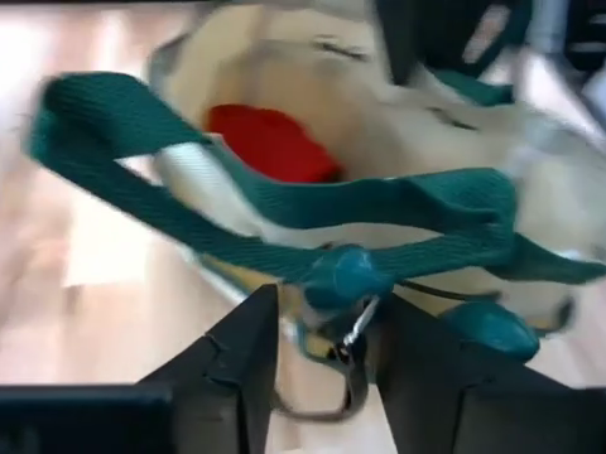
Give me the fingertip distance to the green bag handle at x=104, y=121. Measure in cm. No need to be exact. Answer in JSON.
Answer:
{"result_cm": 7}
